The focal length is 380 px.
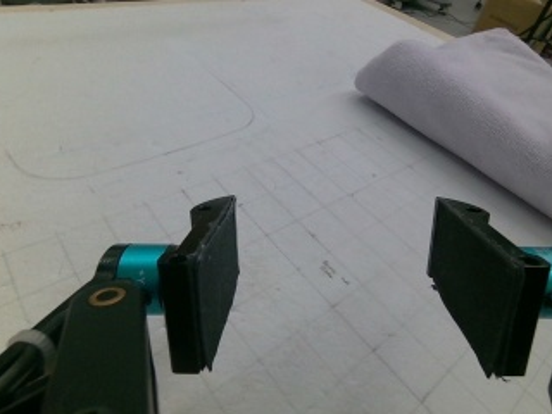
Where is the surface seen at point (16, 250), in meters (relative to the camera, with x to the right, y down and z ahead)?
(-0.106, 0.018, 0.158)

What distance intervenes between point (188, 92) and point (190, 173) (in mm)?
90

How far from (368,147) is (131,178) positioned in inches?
5.91

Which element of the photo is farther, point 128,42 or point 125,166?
point 128,42

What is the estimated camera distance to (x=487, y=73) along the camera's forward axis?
0.274 meters

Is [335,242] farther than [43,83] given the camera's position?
No

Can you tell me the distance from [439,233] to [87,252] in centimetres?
13.9

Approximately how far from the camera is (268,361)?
13.8cm

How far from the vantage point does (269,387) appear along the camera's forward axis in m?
0.132

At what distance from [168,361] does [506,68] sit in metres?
0.322

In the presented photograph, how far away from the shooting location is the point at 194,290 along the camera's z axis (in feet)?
0.232

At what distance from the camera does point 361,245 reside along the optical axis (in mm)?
186

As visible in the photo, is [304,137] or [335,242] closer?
[335,242]

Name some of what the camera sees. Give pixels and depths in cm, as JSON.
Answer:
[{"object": "towel", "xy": [518, 118], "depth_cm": 22.0}]

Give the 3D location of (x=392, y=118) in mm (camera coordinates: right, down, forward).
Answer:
(91, -69, 287)

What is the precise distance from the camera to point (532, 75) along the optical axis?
0.291 metres

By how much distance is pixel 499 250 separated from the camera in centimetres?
7.2

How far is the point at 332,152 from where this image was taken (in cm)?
24.2
